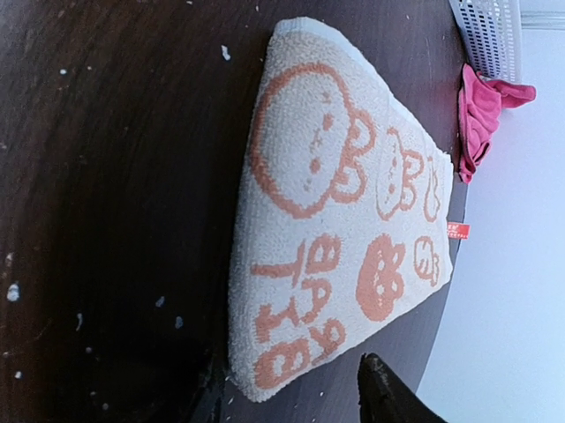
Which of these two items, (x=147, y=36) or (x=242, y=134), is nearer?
(x=147, y=36)

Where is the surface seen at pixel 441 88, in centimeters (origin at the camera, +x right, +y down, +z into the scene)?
(17.3, -13.5, 28.4)

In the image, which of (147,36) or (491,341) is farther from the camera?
(491,341)

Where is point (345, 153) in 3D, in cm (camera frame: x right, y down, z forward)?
(2.2, -2.1, 10.8)

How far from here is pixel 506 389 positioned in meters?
0.366

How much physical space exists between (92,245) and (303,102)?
7.1 cm

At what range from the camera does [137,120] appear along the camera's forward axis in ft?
0.215

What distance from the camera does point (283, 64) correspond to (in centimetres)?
8.4

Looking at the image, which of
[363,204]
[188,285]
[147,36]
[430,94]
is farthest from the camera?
[430,94]

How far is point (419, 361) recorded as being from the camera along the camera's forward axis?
0.395m

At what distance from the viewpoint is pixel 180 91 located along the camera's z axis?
7.3 centimetres

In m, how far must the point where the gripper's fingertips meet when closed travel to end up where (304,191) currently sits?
0.060

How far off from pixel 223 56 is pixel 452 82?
0.368 m

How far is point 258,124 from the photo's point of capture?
86 millimetres

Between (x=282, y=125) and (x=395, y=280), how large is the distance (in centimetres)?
13.0

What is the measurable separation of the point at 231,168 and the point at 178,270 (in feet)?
0.113

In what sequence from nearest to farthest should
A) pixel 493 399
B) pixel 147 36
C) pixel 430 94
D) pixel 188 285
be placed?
pixel 147 36 < pixel 188 285 < pixel 430 94 < pixel 493 399

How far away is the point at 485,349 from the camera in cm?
41.5

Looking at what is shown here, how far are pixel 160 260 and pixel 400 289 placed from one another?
0.496 feet

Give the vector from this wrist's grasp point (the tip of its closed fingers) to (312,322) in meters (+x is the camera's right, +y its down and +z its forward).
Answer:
(0.008, -0.012, 0.014)

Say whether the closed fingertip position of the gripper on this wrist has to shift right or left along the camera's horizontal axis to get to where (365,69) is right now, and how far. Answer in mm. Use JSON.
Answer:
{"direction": "right", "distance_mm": 30}

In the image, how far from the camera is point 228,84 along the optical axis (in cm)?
8.4

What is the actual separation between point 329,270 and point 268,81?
0.236 ft

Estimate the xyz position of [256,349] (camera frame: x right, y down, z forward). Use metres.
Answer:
(-0.009, 0.043, 0.085)

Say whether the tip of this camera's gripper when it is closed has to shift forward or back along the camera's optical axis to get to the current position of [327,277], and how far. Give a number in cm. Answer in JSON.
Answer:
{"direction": "forward", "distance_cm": 2.1}

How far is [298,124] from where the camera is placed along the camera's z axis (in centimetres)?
8.7

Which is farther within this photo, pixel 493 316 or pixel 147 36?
pixel 493 316
